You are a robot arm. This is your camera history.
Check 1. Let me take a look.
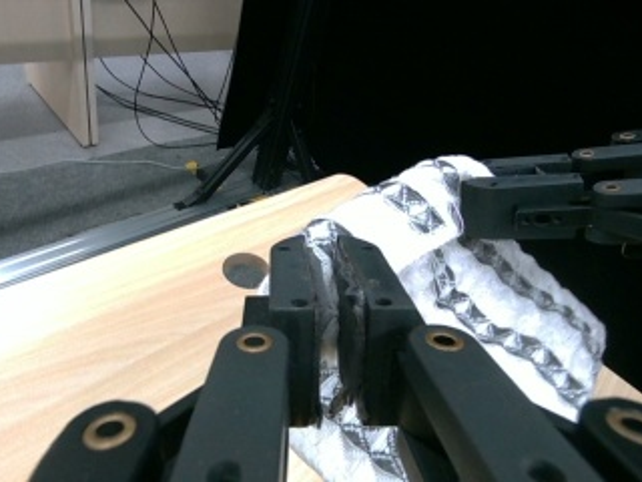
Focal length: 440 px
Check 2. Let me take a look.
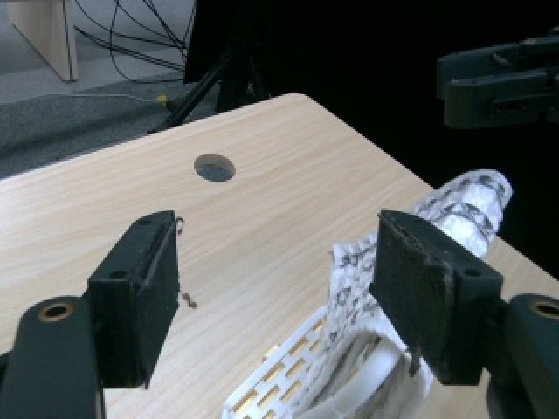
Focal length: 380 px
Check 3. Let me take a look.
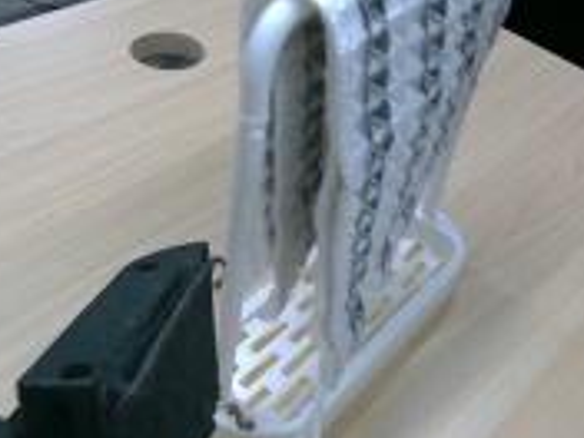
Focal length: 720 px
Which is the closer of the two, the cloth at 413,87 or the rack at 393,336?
cloth
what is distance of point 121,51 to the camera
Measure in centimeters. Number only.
50.1
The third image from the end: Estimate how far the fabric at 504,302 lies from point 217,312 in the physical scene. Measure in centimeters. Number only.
26.4
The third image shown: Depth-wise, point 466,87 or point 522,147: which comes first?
point 466,87
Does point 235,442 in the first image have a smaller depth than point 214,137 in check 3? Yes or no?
yes
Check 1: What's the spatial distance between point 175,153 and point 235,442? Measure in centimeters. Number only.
169.9
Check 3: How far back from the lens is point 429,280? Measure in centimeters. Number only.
33.9
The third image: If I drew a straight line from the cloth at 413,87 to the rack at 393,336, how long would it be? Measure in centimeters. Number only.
13.5
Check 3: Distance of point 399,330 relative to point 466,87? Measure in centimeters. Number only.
11.2
